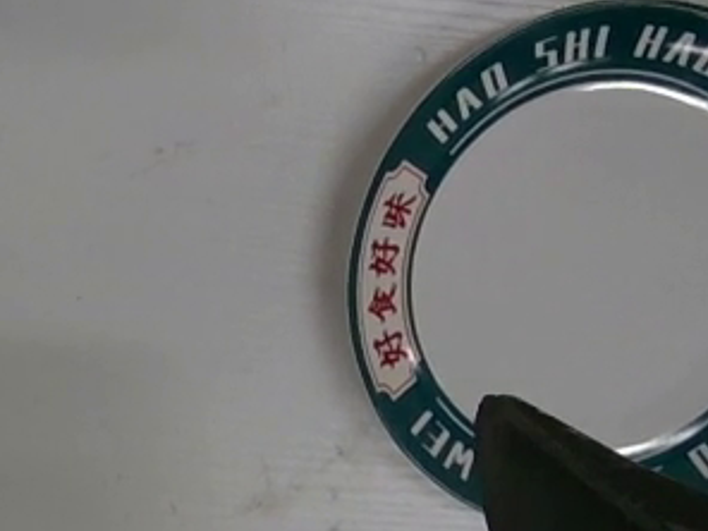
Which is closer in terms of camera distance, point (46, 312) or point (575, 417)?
point (46, 312)

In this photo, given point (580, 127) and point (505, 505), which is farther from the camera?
point (580, 127)

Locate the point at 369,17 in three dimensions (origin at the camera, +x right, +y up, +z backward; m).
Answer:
(0.004, 0.079, -0.307)

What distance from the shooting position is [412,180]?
0.307 metres

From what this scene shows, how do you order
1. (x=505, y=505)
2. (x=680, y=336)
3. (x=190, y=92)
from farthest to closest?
(x=680, y=336)
(x=190, y=92)
(x=505, y=505)

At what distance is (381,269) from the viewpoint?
30.8 cm

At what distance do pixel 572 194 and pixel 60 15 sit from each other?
0.177 metres

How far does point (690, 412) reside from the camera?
347 millimetres

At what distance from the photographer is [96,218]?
0.299m

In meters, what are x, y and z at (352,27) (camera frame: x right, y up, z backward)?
(-0.001, 0.076, -0.306)

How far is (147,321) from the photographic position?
1.011ft

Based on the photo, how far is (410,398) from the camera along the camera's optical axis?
12.53 inches

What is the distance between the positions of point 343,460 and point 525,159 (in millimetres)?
120

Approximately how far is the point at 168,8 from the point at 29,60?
47mm

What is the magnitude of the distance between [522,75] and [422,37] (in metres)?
0.034

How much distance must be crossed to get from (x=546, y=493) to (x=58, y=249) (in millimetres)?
217

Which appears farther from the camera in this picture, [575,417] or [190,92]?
[575,417]

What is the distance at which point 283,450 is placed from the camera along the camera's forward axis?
32.6 cm

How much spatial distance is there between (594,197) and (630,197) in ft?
0.041

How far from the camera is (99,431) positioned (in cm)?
31.1

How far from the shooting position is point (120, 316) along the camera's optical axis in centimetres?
30.6

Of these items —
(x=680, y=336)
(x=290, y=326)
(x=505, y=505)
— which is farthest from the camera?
(x=680, y=336)

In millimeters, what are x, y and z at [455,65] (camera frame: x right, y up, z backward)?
(30, 61, -298)
